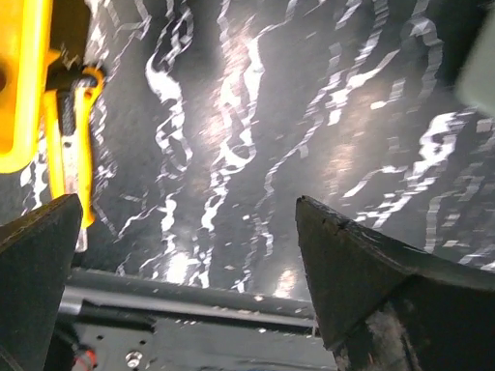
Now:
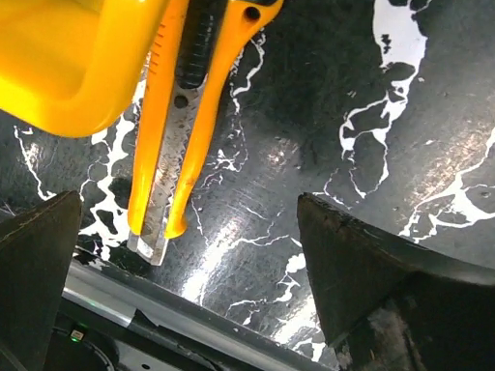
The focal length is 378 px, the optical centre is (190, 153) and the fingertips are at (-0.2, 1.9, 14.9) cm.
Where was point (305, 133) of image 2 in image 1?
[140, 144]
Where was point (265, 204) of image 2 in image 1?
[135, 191]
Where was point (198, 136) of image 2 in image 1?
[83, 161]
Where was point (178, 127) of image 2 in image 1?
[69, 159]
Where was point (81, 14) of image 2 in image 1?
[0, 110]
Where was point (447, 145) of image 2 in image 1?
[209, 131]
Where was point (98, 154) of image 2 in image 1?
[27, 191]
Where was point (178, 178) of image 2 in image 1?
[79, 188]
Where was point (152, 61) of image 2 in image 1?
[45, 128]
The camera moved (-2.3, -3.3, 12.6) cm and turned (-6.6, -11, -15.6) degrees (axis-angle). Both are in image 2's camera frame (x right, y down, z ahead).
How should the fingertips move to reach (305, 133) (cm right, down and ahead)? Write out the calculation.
Same point in image 1: (140, 144)
Lens distortion: small
Without the rotation = (140, 144) rotated by (6.6, 11, 15.6) degrees = (222, 97)
Shift in x = 222 - 305 = -83 px
Pixels from centre = 222 - 190 = 32 px
Depth = (focal length * move right - pixels from centre * move ahead) / shift = (378 * (-2.3) - 32 * 12.6) / (-83) = (-869.4 - 403.2) / (-83) = -1272.6 / (-83) = 15.3 cm
Right of the camera = (x - centre x) * depth / focal length = (305 - 190) * 15.3 / 378 = 4.7 cm
Down from the camera = (y - centre y) * depth / focal length = (133 - 153) * 15.3 / 378 = -0.8 cm
From the fingertips = (right, down, depth) - fingertips = (4.7, -0.8, 15.3) - (-0.2, 1.9, 14.9) = (4.9, -2.7, 0.4) cm
Is that point where the fingertips would close? no
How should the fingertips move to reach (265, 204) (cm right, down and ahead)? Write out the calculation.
Same point in image 1: (135, 191)
Lens distortion: small
Without the rotation = (135, 191) rotated by (6.6, 11, 15.6) degrees = (205, 141)
Shift in y = 141 - 204 = -63 px
Pixels from centre = 141 - 153 = -12 px
Depth = (focal length * move down - pixels from centre * move ahead) / shift = (378 * (-3.3) - (-12) * 12.6) / (-63) = (-1247.4 - (-151.2)) / (-63) = -1096.2 / (-63) = 17.4 cm
Right of the camera = (x - centre x) * depth / focal length = (265 - 190) * 17.4 / 378 = 3.5 cm
Down from the camera = (y - centre y) * depth / focal length = (204 - 153) * 17.4 / 378 = 2.3 cm
From the fingertips = (right, down, depth) - fingertips = (3.5, 2.3, 17.4) - (-0.2, 1.9, 14.9) = (3.7, 0.4, 2.5) cm
Is that point where the fingertips would close? no
